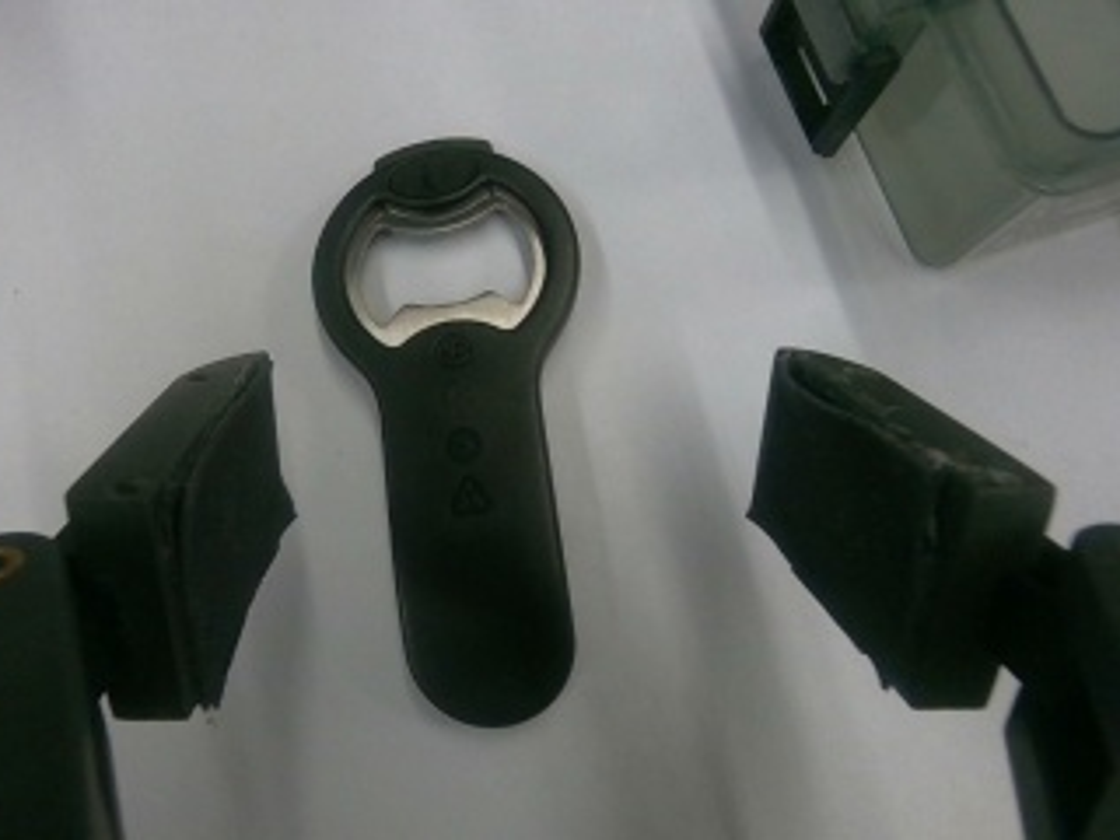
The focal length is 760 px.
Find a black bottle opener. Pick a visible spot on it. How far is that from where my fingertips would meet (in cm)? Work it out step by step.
Where the fingertips would meet: pixel (524, 464), depth: about 11.2 cm
Black bottle opener: pixel (446, 358), depth: about 12.2 cm
Forward = object depth - fingertip depth = 12.2 - 11.2 = 1.0 cm
Right of the fingertips: about -1.2 cm
Down from the fingertips: about -1.6 cm
Distance = sqrt(forward^2 + right^2 + down^2) = sqrt(1.0^2 + (-1.2)^2 + (-1.6)^2) = 2.2 cm
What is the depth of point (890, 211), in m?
0.129
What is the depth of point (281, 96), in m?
0.148
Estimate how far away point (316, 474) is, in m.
0.131
